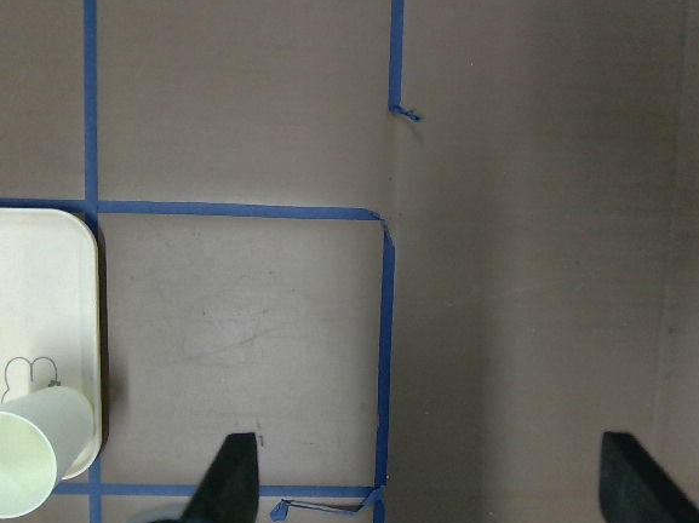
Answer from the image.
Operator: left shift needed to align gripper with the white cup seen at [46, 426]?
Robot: yes
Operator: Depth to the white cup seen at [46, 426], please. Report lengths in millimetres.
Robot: about 391 mm
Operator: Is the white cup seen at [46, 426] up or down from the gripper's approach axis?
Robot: down
